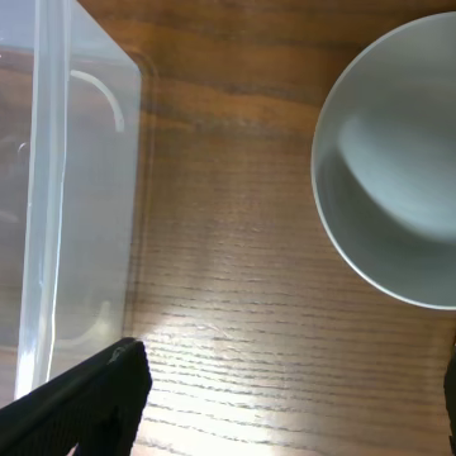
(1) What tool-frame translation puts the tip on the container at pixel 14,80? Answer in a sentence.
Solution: I'd say 0.144 m to the left, 0.052 m up and 0.150 m forward.
